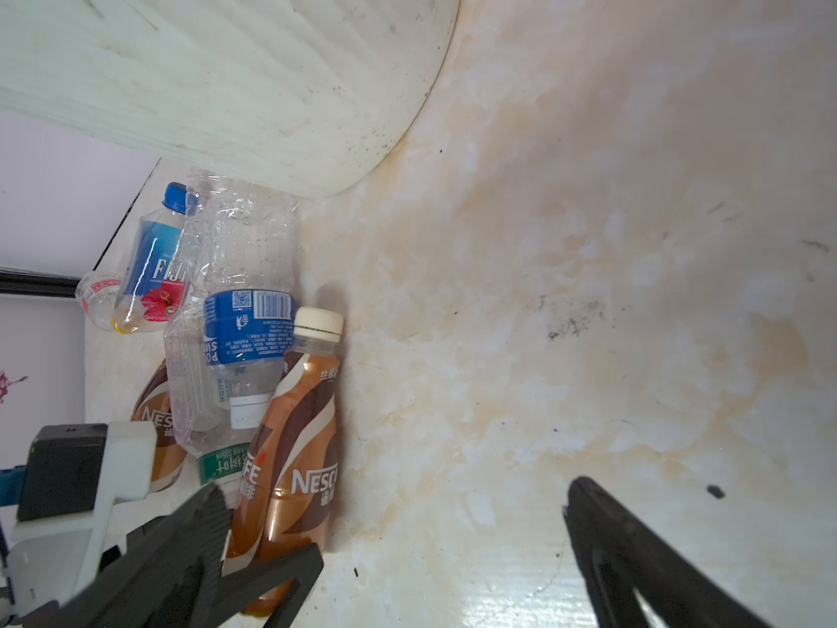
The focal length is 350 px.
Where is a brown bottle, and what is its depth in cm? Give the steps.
Position in the image: (290, 467)
Opposite edges: (254, 437), (338, 454)
Size in pixels = sqrt((338 - 254)^2 + (454 - 437)^2) = 86 px
Real size: about 5.4 cm
Distance from the camera = focal length * real size / size in pixels = 350 * 5.4 / 86 = 22.0 cm
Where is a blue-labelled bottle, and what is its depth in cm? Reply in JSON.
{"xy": [154, 284], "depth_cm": 40.1}
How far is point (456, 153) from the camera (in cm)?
21.0
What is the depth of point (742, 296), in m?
0.13
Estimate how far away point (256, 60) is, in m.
0.15
